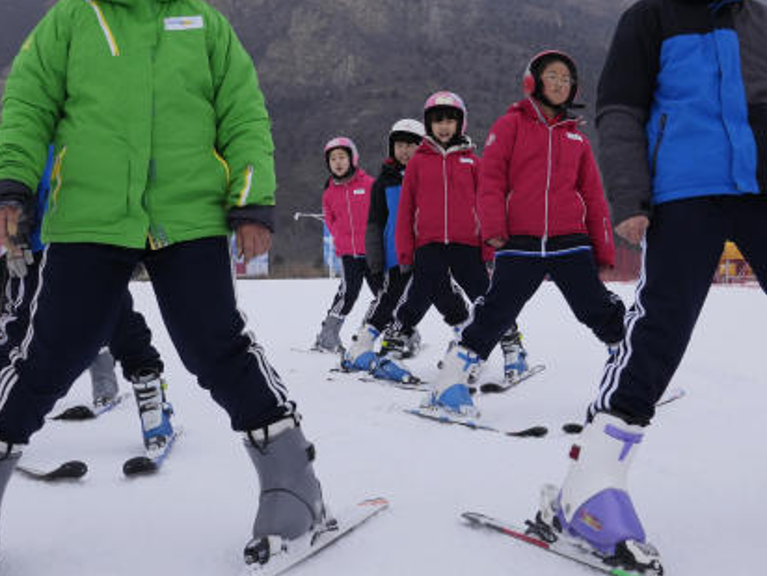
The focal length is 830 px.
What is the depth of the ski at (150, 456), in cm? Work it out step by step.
Edges: (123, 475), (178, 436)
Physical span ≈ 28.8 cm
Span in the image = √((178 - 123)² + (475 - 436)²) = 67 px
Depth = focal length × physical span / span in the image = 830 × 28.8 / 67 = 356.8 cm
